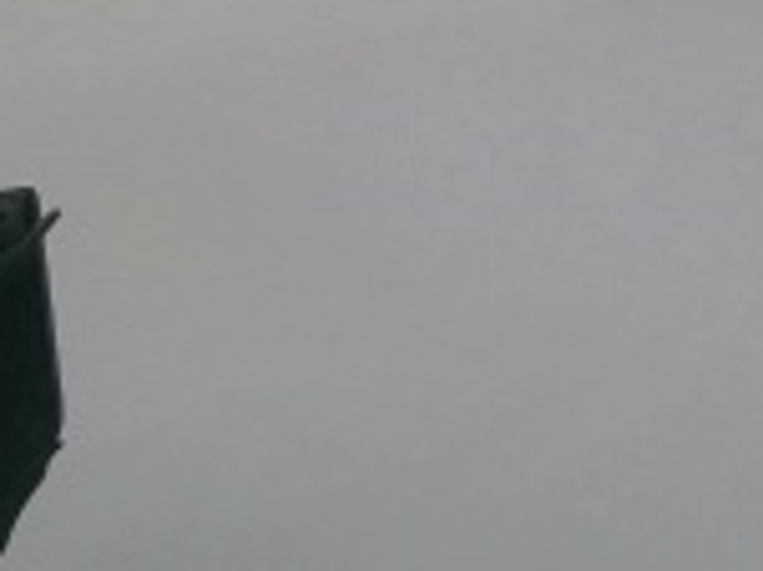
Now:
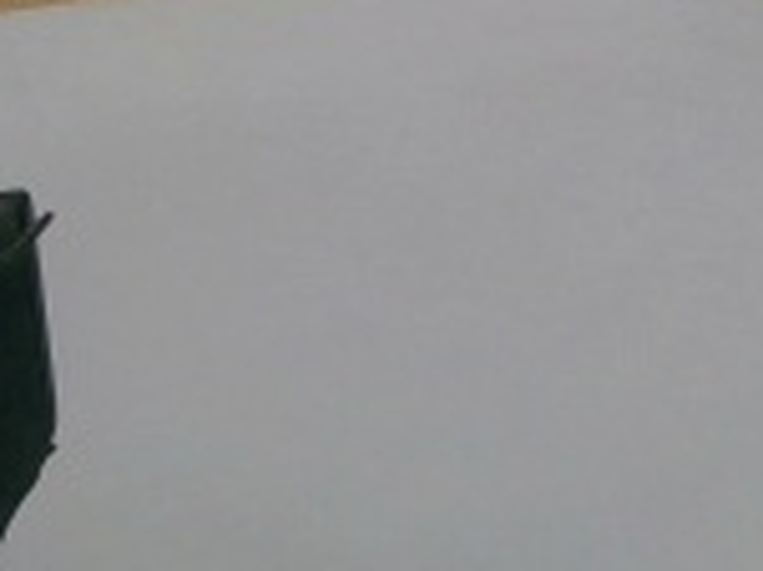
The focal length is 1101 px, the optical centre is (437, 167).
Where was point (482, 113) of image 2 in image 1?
[341, 89]
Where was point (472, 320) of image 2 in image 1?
[292, 356]
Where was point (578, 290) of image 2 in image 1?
[423, 310]
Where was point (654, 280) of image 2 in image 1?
[515, 293]
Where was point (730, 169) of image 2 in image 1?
[619, 146]
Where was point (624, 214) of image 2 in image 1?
[489, 209]
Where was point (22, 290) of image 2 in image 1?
on the gripper
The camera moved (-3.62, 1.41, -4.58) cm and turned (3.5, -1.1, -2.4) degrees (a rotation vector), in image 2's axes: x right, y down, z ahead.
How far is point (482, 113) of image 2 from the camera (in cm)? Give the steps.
In image 1: (341, 89)
Lens distortion: small
With the camera's turn undone = (341, 89) rotated by (-3.5, 1.1, 2.4) degrees = (364, 153)
Shift in x = 364 − 482 = -118 px
Pixels from centre = 364 − 437 = -73 px
Depth = (focal length × move right − pixels from centre × move ahead) / shift = (1101 × (-3.62) − (-73) × (-4.58)) / (-118) = (-3985.62 − 334.34) / (-118) = -4319.96 / (-118) = 36.6 cm
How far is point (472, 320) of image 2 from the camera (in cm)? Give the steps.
In image 1: (292, 356)
Lens distortion: small
With the camera's turn undone = (292, 356) rotated by (-3.5, 1.1, 2.4) degrees = (303, 420)
Shift in x = 303 − 472 = -169 px
Pixels from centre = 303 − 437 = -134 px
Depth = (focal length × move right − pixels from centre × move ahead) / shift = (1101 × (-3.62) − (-134) × (-4.58)) / (-169) = (-3985.62 − 613.72) / (-169) = -4599.34 / (-169) = 27.2 cm
